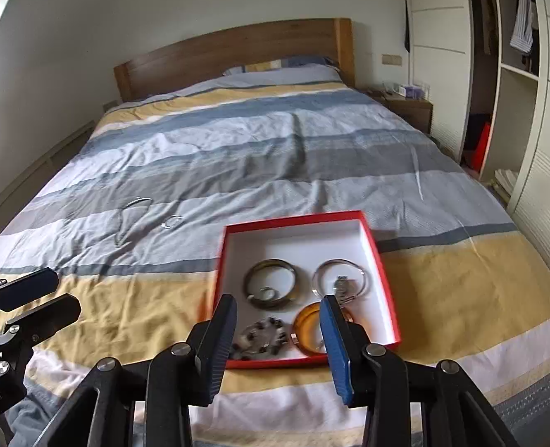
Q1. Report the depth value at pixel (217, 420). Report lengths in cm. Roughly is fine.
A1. Looks like 19 cm.

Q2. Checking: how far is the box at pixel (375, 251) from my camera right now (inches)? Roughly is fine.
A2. 12 in.

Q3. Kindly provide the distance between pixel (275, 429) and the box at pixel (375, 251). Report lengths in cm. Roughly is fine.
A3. Just about 24 cm.

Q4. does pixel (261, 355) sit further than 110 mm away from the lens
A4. yes

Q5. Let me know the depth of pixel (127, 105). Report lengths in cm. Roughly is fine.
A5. That's 147 cm.

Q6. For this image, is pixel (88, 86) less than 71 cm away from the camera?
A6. no

